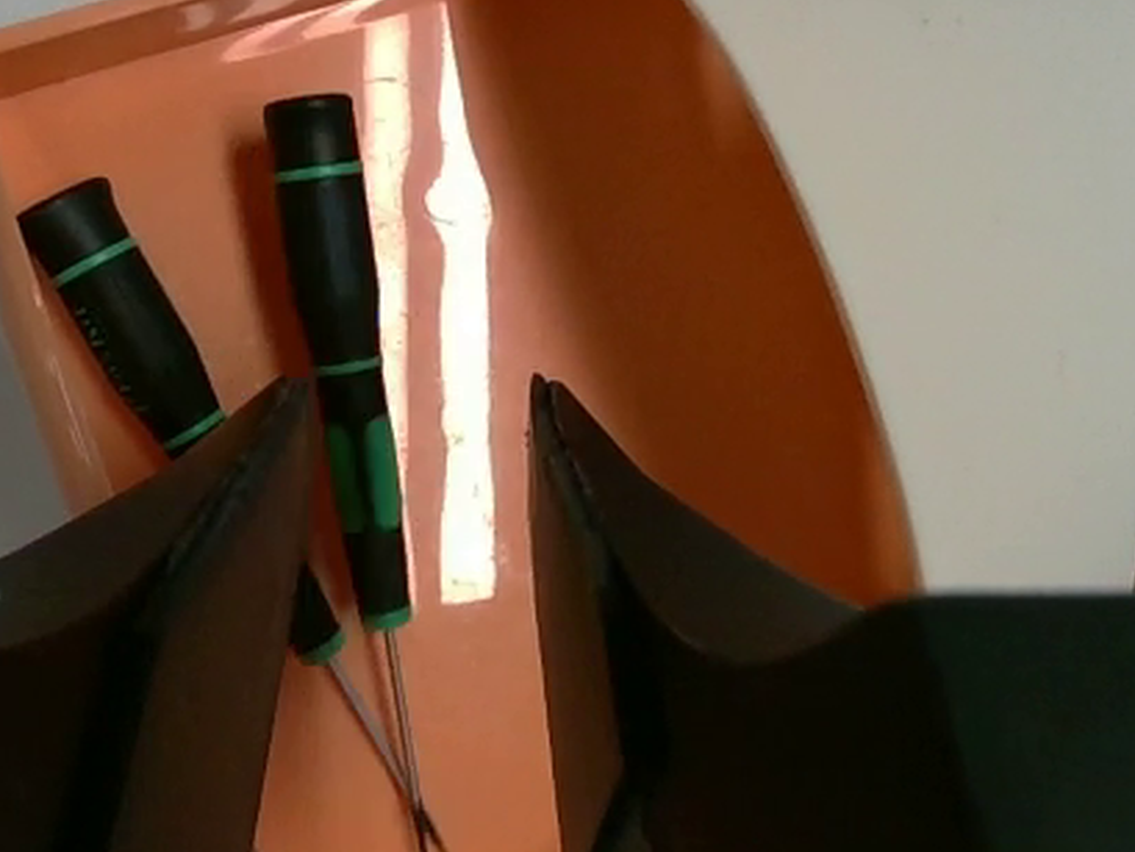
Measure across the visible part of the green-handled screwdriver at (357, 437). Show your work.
Physical size ≈ 13.7 cm
Edge pixels: (306, 98), (411, 795)
Apparent size = √((411 - 306)² + (795 - 98)²) = 705 px
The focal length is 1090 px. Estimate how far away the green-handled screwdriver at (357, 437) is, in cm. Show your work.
Distance from the camera = focal length × physical size / apparent size = 1090 × 13.7 / 705 = 21.2 cm
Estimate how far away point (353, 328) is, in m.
0.20
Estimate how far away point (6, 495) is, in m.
0.35
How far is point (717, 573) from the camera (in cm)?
8.3
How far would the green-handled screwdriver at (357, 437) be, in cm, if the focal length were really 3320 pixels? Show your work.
Distance from the camera = focal length × physical size / apparent size = 3320 × 13.7 / 705 = 64.5 cm
